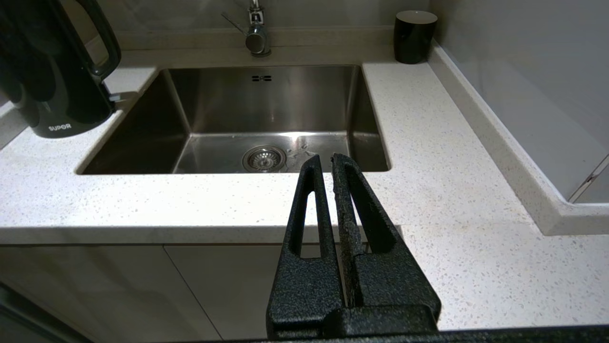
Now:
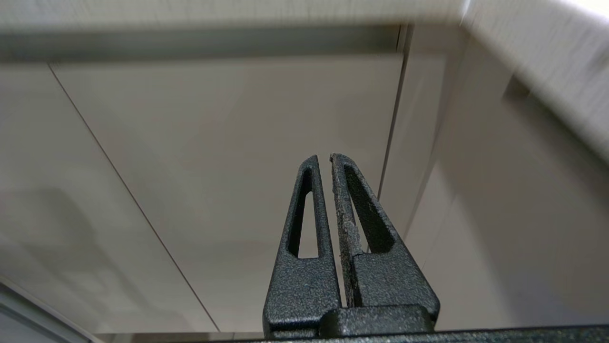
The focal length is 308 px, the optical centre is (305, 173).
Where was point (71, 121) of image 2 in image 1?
[162, 266]
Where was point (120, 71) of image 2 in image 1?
[199, 249]
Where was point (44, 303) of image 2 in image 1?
out of view
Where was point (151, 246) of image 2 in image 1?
[197, 319]
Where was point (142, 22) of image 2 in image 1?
[219, 241]
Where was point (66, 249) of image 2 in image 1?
[135, 320]
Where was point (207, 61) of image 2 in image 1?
[252, 247]
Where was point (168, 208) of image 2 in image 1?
[214, 302]
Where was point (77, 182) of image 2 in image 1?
[156, 290]
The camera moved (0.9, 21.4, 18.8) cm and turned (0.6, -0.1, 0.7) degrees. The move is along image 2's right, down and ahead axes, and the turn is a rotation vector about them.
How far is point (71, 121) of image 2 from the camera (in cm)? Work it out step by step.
Same point in image 1: (162, 266)
Lens distortion: small
Corrected for the turn = (162, 266) rotated by (-0.6, 0.1, -0.7) degrees = (163, 271)
Shift in y = 271 - 121 = 150 px
Pixels from centre = 271 - 173 = 98 px
Depth = (focal length · move down - pixels from centre · move ahead) / shift = (308 · 21.4 - 98 · 18.8) / 150 = (6591.2 - 1842.4) / 150 = 4748.8 / 150 = 31.7 cm
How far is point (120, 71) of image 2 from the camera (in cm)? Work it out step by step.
Same point in image 1: (199, 249)
Lens distortion: small
Corrected for the turn = (199, 249) rotated by (-0.6, 0.1, -0.7) degrees = (200, 254)
Shift in y = 254 - 71 = 183 px
Pixels from centre = 254 - 173 = 81 px
Depth = (focal length · move down - pixels from centre · move ahead) / shift = (308 · 21.4 - 81 · 18.8) / 183 = (6591.2 - 1522.8) / 183 = 5068.4 / 183 = 27.7 cm
